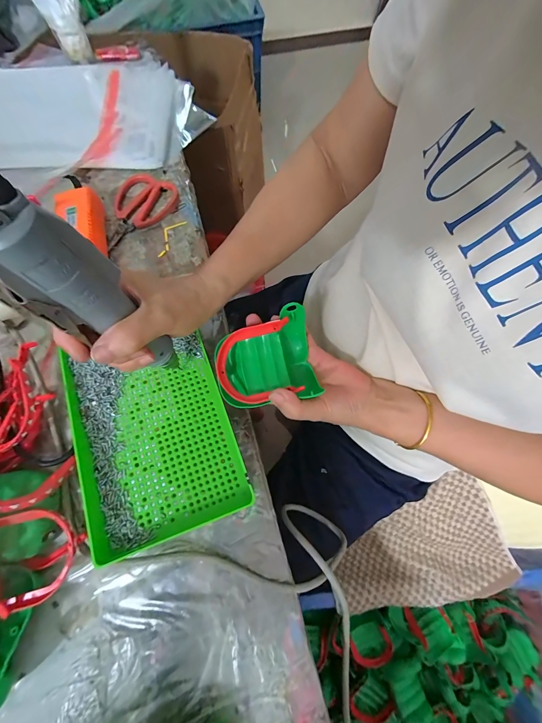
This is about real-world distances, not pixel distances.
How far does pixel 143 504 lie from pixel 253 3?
1.836 m

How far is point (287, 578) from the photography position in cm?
28.7

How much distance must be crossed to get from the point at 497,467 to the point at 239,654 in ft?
0.958

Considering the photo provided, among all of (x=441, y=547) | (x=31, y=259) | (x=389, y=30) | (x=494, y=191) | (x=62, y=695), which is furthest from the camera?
(x=441, y=547)

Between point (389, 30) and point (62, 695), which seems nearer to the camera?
point (389, 30)

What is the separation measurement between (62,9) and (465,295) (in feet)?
2.715

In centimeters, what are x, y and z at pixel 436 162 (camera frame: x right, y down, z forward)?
(10.7, -12.9, 18.8)

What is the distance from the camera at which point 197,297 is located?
0.813 ft

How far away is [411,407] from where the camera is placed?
0.301m

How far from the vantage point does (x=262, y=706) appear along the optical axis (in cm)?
25.1

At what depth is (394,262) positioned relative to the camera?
0.229m

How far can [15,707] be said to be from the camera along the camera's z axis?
24.7 cm

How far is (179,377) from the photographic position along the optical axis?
336mm

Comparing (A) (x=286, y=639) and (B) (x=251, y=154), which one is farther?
(B) (x=251, y=154)

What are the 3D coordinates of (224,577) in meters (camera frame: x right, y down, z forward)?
(-0.045, 0.211, 0.284)

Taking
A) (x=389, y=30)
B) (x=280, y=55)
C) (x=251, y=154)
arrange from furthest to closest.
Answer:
(x=280, y=55) > (x=251, y=154) > (x=389, y=30)

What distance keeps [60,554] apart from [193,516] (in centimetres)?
12.5

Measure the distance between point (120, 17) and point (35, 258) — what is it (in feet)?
6.020

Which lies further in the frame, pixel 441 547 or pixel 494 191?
pixel 441 547

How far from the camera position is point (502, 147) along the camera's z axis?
16.6cm

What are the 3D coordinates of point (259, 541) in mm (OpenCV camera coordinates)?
(-11, 183, 295)

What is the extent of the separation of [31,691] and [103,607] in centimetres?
7.7

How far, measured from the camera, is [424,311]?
0.728 ft
